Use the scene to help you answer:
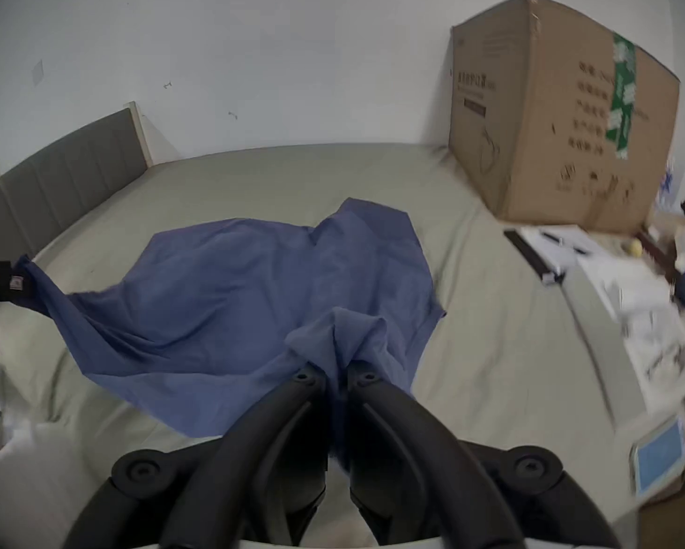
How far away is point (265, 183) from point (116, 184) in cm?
89.0

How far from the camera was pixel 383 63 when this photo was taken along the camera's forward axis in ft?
2.568

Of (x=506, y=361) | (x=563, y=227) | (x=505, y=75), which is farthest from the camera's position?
(x=563, y=227)

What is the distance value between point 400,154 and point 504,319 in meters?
0.728

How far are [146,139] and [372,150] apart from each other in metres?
1.206

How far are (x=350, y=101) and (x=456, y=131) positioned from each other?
426 mm

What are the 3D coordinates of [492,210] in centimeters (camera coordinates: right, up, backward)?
(35.6, 14.3, -55.4)

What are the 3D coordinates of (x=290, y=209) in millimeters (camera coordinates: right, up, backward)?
(-118, 146, -586)

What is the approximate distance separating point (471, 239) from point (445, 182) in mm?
274

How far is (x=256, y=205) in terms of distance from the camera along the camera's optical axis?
2.006ft

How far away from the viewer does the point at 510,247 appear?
453 mm

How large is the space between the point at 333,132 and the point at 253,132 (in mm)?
362

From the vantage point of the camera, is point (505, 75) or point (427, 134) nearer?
point (505, 75)

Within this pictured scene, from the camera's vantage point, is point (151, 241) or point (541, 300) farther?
point (151, 241)

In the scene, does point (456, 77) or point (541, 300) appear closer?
point (541, 300)

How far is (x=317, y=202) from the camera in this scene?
0.603 meters

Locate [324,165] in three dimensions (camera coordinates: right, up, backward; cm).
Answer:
(-5.7, 34.6, -80.0)

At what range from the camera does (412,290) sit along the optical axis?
36.0 cm

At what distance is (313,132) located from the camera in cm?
100.4

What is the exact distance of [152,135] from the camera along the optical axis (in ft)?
3.405

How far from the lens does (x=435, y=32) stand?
0.665 metres

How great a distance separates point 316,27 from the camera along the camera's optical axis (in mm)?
703

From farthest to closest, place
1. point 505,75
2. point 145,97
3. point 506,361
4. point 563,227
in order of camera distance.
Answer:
point 145,97
point 563,227
point 505,75
point 506,361
